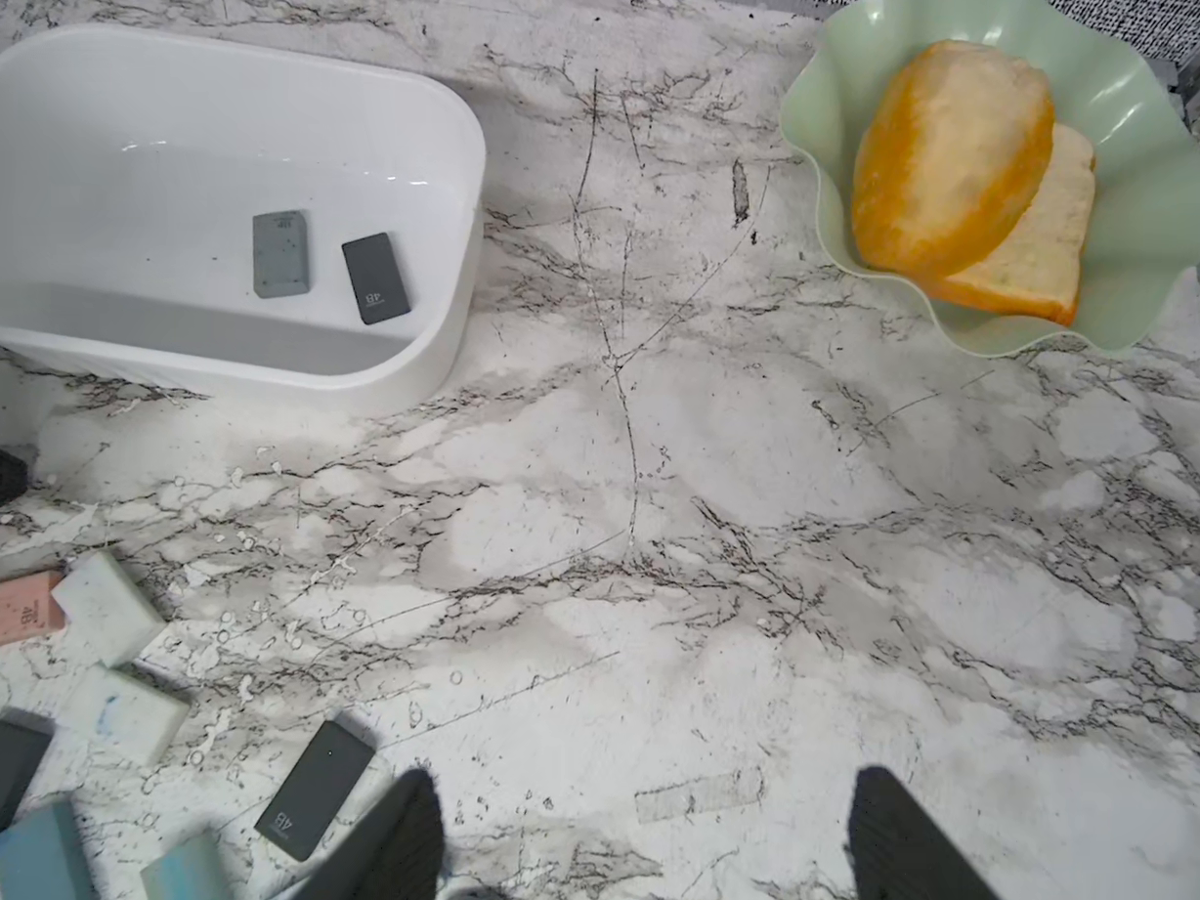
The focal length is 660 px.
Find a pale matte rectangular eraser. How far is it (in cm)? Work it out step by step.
Location: (112, 616)
Endpoints: (67, 574), (134, 655)
Size in the image = √((134 - 67)² + (655 - 574)²) = 105 px
True size ≈ 4.8 cm
Depth = focal length × true size / size in the image = 660 × 4.8 / 105 = 30.2 cm
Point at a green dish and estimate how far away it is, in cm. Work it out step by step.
Location: (1148, 229)
Endpoints: (820, 46), (1173, 283)
Size in the image = √((1173 - 820)² + (283 - 46)²) = 425 px
True size ≈ 21.7 cm
Depth = focal length × true size / size in the image = 660 × 21.7 / 425 = 33.7 cm
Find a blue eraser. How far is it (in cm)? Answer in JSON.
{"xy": [41, 868], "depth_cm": 26.0}
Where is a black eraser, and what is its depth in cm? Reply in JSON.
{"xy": [301, 811], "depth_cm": 27.4}
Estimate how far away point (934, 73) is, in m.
0.334
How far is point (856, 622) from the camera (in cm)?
32.7
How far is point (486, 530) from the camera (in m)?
0.328
